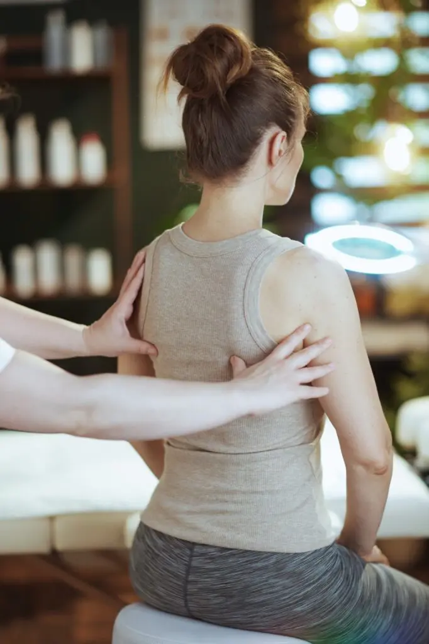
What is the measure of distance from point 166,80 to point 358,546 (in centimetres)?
87

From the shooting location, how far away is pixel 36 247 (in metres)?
4.00

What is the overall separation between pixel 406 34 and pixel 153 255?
125 inches

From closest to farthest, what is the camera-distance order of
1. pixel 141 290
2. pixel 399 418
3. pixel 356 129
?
pixel 141 290
pixel 399 418
pixel 356 129

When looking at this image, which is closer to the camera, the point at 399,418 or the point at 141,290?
the point at 141,290

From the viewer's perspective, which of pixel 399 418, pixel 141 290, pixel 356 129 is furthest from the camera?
pixel 356 129

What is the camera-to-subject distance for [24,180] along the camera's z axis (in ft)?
12.9

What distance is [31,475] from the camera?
85.6 inches

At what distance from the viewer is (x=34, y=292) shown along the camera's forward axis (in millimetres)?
3957

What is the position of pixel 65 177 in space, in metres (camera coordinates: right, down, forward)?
(-0.75, -0.72, 3.94)

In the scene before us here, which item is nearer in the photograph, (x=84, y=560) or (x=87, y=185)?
(x=84, y=560)

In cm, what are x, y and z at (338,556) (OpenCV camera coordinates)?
(20, 38, 126)

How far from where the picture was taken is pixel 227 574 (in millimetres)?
1203

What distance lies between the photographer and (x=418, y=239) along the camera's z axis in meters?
3.82

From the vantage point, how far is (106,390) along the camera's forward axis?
1037mm

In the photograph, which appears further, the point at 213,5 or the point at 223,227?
the point at 213,5

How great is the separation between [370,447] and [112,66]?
3149 mm

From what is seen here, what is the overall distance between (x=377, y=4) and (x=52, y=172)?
1.87m

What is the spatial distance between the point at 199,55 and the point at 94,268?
9.21ft

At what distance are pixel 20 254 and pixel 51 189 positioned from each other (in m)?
0.39

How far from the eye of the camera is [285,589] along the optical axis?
47.2 inches

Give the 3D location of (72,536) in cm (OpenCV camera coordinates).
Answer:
(-36, 54, 199)

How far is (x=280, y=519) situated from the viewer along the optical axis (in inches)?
47.7
